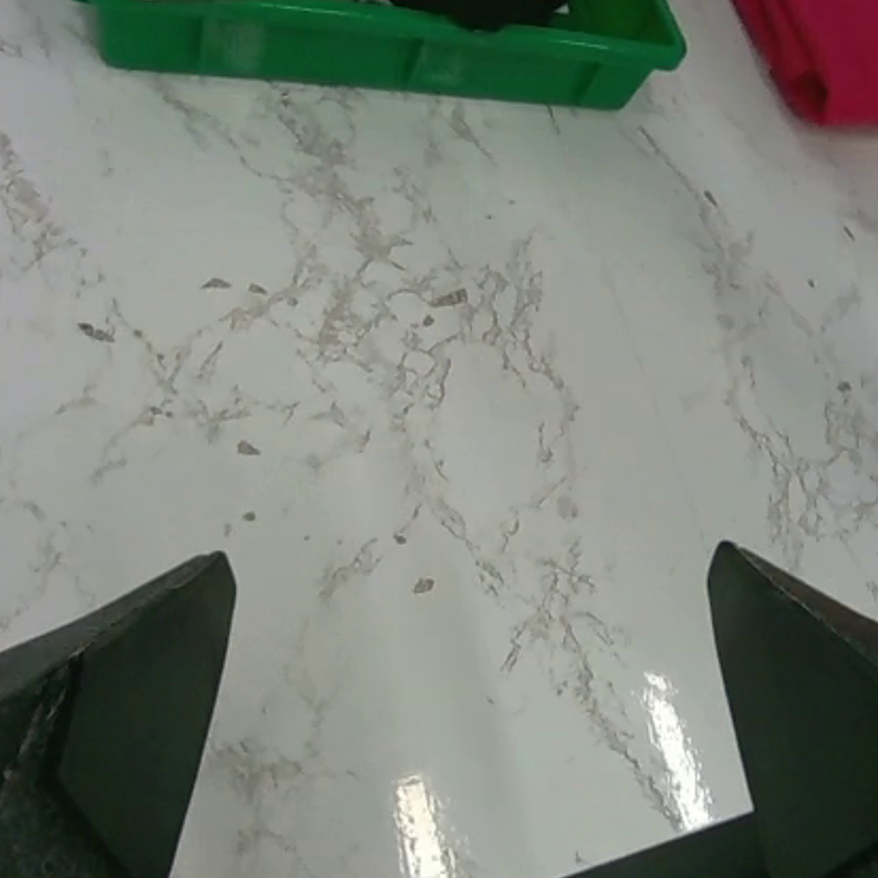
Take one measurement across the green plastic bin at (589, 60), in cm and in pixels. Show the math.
Physical span ≈ 35.4 cm
Edges: (98, 31), (679, 31)
Span in the image = 679 − 98 = 581 px
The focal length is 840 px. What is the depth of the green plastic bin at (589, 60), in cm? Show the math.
Depth = focal length × physical span ÷ span in the image = 840 × 35.4 ÷ 581 = 51.2 cm
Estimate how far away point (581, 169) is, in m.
0.551
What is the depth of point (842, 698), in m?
0.096
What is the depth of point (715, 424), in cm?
50.4
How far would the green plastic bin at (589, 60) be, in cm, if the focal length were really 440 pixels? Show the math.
Depth = focal length × physical span ÷ span in the image = 440 × 35.4 ÷ 581 = 26.8 cm
